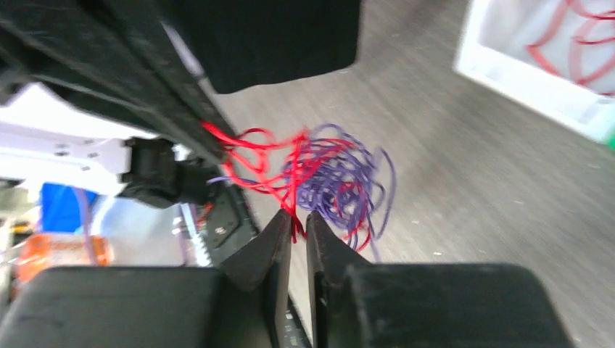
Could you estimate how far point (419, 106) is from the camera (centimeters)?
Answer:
32.0 centimeters
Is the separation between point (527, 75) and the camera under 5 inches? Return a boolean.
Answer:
false
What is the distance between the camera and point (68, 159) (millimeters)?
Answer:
357 millimeters
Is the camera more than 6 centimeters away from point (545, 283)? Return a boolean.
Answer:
false
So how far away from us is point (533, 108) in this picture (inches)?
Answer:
9.1 inches
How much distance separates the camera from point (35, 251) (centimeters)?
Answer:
60.6 centimeters
